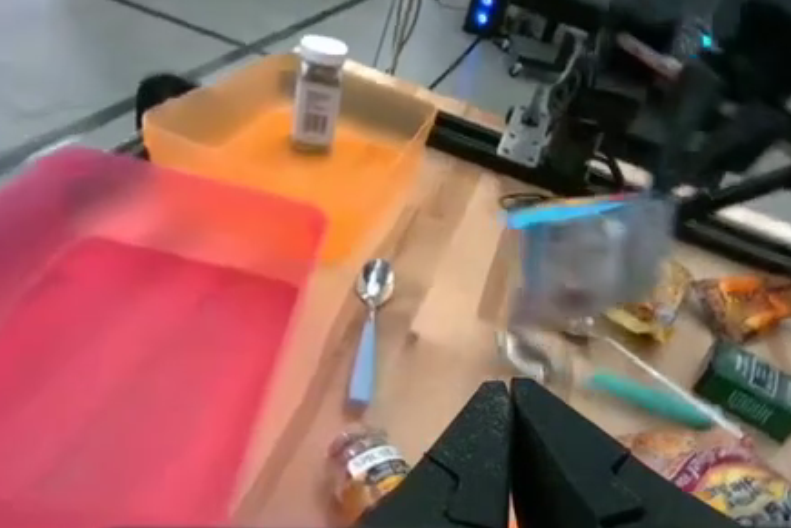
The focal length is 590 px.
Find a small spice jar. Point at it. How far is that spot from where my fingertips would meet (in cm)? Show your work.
Where the fingertips would meet: pixel (508, 403), depth ≈ 11.0 cm
Small spice jar: pixel (322, 51), depth ≈ 55.8 cm
Forward = object depth - fingertip depth = 55.8 - 11.0 = 44.8 cm
Right of the fingertips ≈ -13.5 cm
Down from the fingertips ≈ -25.5 cm
Straight-line distance = sqrt(forward^2 + right^2 + down^2) = sqrt(44.8^2 + (-13.5)^2 + (-25.5)^2) = 53.3 cm
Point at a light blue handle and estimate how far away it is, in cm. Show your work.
Pixel: (660, 403)
Opposite edges: (589, 378), (711, 420)
Size in pixels = sqrt((711 - 589)^2 + (420 - 378)^2) = 129 px
Physical size ≈ 9.5 cm
Distance from the camera = focal length * physical size / size in pixels = 590 * 9.5 / 129 = 43.4 cm
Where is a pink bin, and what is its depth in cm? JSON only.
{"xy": [79, 328], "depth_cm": 36.9}
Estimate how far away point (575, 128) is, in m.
0.674
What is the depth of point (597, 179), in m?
0.733
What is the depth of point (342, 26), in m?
3.798
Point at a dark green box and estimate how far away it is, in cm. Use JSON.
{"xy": [742, 385], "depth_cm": 47.2}
